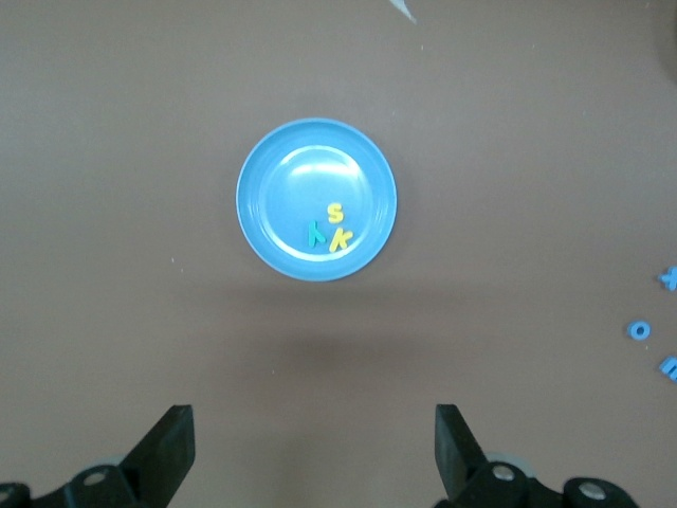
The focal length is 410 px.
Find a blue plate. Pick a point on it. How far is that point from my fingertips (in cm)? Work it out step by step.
Where the fingertips would meet: at (316, 413), depth ≈ 16.4 cm
Blue plate: at (315, 184), depth ≈ 51.8 cm
Ahead = object depth - fingertip depth = 51.8 - 16.4 = 35.4 cm
Right of the fingertips ≈ -2.3 cm
Down from the fingertips ≈ -15.6 cm
Distance = sqrt(ahead^2 + right^2 + down^2) = sqrt(35.4^2 + (-2.3)^2 + (-15.6)^2) = 38.8 cm
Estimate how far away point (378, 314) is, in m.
0.55
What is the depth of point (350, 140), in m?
0.50
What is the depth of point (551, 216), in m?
0.52
